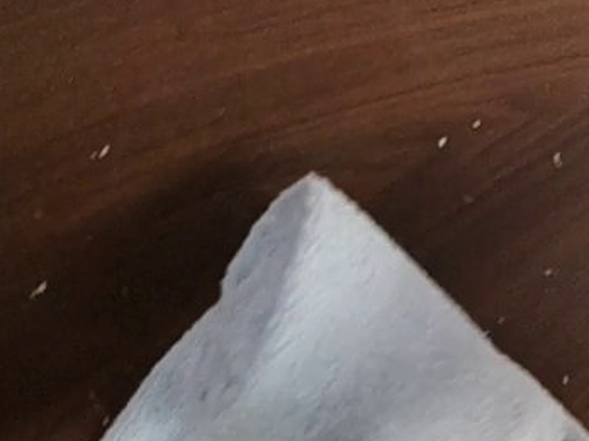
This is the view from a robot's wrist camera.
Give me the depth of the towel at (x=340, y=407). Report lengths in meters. The towel at (x=340, y=407) sits 0.15 meters from the camera.
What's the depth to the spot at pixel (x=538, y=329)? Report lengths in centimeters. The z-distance from the camera to the spot at pixel (x=538, y=329) is 23 centimeters.
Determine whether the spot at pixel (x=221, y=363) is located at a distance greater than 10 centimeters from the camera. yes
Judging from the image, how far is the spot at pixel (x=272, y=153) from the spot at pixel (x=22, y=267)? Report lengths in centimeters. The distance separating the spot at pixel (x=272, y=153) and the spot at pixel (x=22, y=267) is roughly 9 centimeters.
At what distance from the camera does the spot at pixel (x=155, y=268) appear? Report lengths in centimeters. The spot at pixel (x=155, y=268) sits 18 centimeters from the camera.
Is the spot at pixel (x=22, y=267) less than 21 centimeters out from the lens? yes
